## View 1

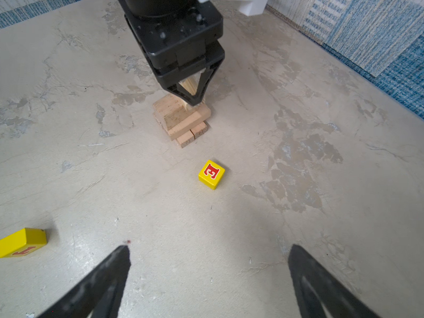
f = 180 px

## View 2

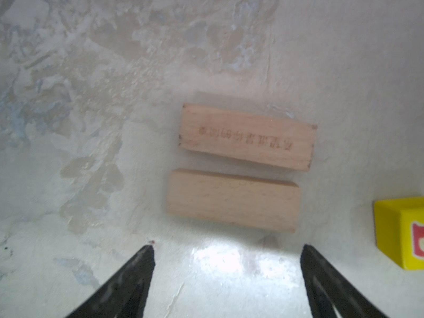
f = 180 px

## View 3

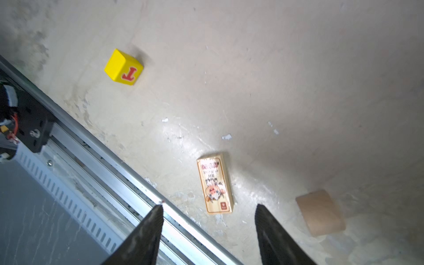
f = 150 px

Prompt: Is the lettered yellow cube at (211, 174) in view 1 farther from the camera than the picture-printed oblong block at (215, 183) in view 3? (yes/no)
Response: yes

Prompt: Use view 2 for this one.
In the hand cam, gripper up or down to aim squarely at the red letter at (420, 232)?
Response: up

